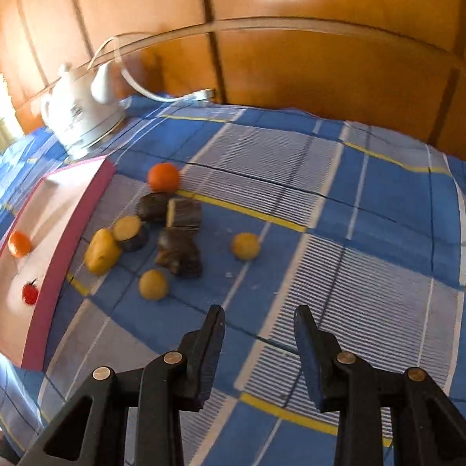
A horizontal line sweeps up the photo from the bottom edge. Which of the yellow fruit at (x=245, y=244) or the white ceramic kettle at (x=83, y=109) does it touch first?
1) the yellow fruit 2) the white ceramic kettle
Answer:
1
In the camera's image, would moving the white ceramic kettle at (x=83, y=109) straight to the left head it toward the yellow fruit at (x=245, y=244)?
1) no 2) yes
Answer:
1
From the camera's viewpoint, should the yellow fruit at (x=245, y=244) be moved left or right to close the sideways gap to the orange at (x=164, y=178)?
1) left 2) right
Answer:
1
